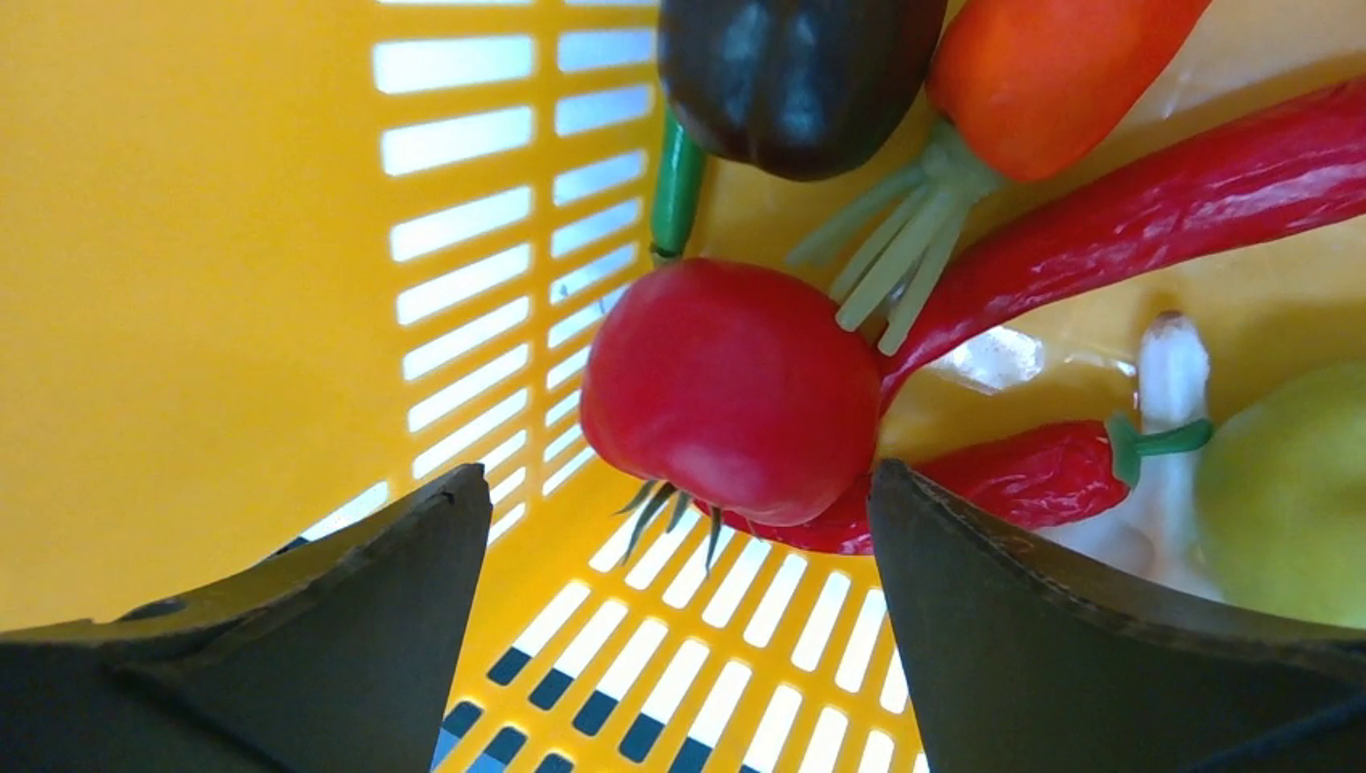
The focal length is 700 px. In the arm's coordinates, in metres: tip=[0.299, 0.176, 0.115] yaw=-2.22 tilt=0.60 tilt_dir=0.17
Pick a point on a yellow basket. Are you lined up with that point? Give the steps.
Yellow basket: at (305, 168)
Going straight down, the gripper lands at: (708, 433)
Error right in the picture ≈ -0.054 m
Error up in the picture ≈ 0.064 m
Picture right, in the arm's axes = (cos(yaw), sin(yaw)) = (cos(-2.22), sin(-2.22)) = (-0.605, -0.797)
Picture up, in the arm's axes = (-sin(yaw), cos(yaw)) = (0.797, -0.605)
Move = error right × picture right + error up × picture up = -0.054 × (-0.605, -0.797) + 0.064 × (0.797, -0.605) = (0.084, 0.004) m
Target = tip + move = (0.299, 0.176) + (0.084, 0.004) = (0.383, 0.180) m
Length of the move = √(0.084² + 0.004²) = 0.084 m
Lined up (within 0.02 m)? 0.084 ≥ 0.02, so no
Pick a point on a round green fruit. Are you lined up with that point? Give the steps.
Round green fruit: at (1283, 462)
Going straight down, the gripper lands at: (708, 433)
Error right in the picture ≈ 0.113 m
Error up in the picture ≈ 0.009 m (measured parallel to the ground, though from here the point appears below the landing spot)
Picture right, in the arm's axes = (cos(yaw), sin(yaw)) = (cos(-2.22), sin(-2.22)) = (-0.605, -0.797)
Picture up, in the arm's axes = (-sin(yaw), cos(yaw)) = (0.797, -0.605)
Move = error right × picture right + error up × picture up = 0.113 × (-0.605, -0.797) + 0.009 × (0.797, -0.605) = (-0.061, -0.096) m
Target = tip + move = (0.299, 0.176) + (-0.061, -0.096) = (0.238, 0.080) m
Length of the move = √((-0.061)² + (-0.096)²) = 0.114 m
Lined up (within 0.02 m)? 0.114 ≥ 0.02, so no
